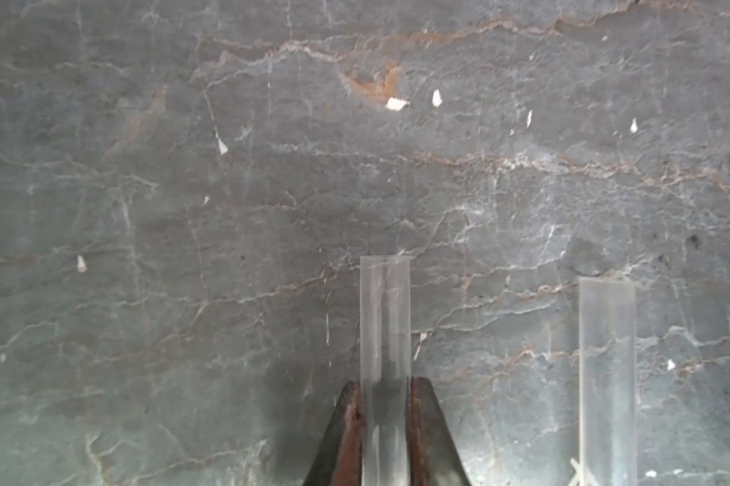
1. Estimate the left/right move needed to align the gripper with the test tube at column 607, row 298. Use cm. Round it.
Right: 7 centimeters
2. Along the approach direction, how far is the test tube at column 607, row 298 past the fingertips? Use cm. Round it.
2 centimeters
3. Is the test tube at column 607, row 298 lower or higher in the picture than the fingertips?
Higher
